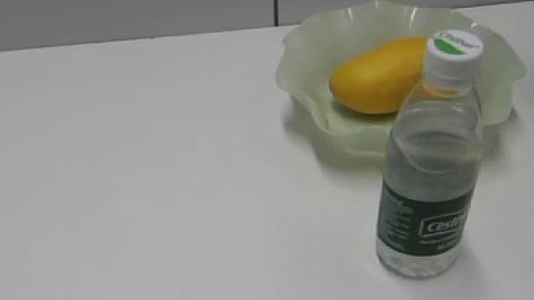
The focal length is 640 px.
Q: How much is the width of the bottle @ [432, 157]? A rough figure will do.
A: 6 cm
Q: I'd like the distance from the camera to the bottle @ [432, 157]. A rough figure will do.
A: 37 cm
